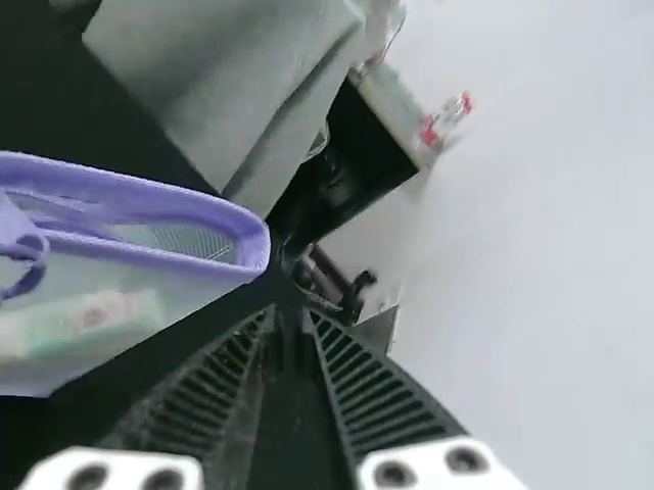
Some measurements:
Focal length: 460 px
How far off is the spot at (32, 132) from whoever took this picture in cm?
Looks like 40.3 centimeters.

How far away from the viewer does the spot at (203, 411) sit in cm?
Looks like 8.6 centimeters.

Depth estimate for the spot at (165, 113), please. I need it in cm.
Estimated at 60.9 centimeters.

